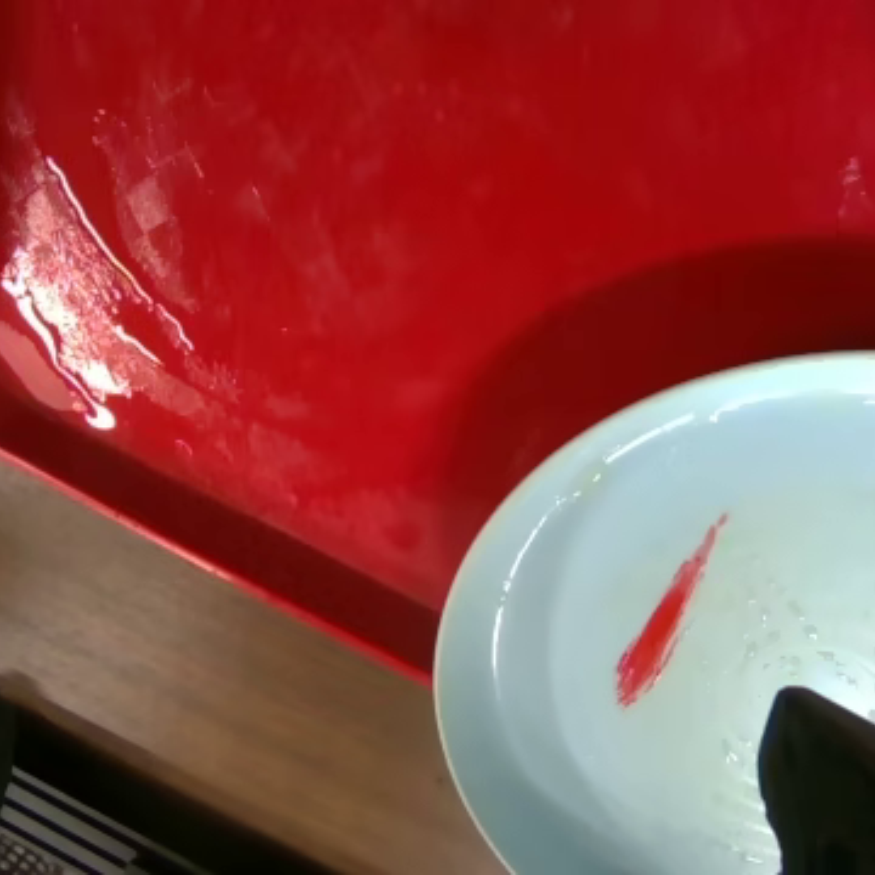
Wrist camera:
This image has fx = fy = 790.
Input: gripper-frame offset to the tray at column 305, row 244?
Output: 2.1 centimetres to the left / 3.1 centimetres up / 13.3 centimetres forward
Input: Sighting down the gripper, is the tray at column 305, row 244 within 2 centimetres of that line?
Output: no
